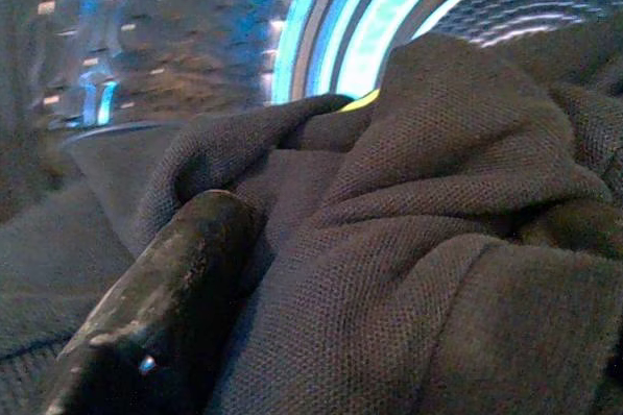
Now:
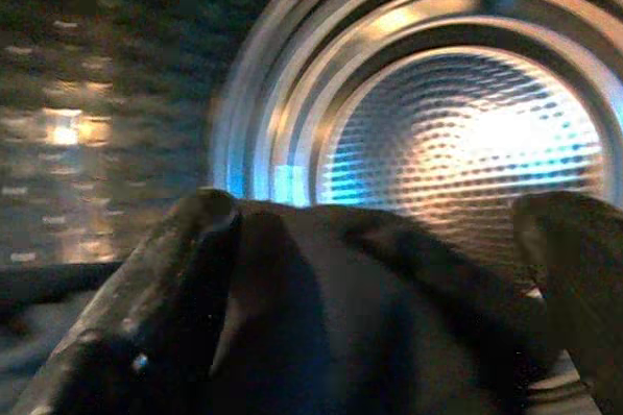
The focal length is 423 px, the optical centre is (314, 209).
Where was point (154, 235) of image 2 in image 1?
on the gripper
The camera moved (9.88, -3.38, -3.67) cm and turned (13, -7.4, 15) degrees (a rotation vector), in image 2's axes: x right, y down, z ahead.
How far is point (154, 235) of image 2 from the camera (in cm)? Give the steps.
Match in image 1: it moves with the camera, so can't triangulate
Depth by eye ≈ 6.9 cm
